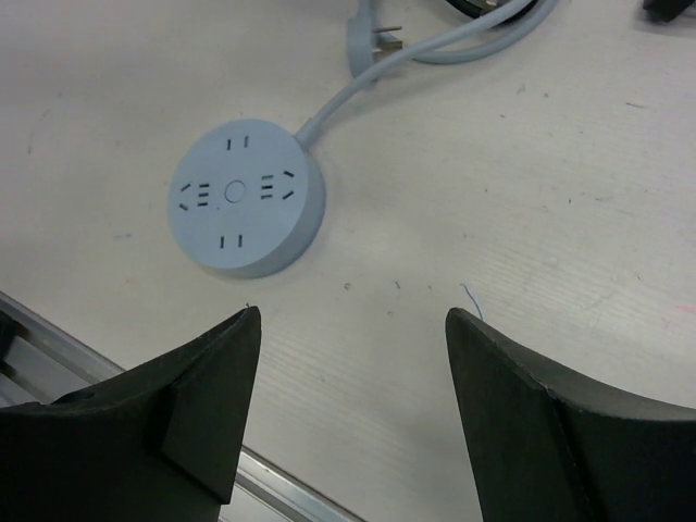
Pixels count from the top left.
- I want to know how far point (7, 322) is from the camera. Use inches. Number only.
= 13
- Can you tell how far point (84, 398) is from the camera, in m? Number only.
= 0.07
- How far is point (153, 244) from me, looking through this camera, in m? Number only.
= 0.31
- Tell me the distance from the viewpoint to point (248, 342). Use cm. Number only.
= 13
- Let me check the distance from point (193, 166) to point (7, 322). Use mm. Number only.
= 198
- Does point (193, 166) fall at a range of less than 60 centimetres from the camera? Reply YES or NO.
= YES
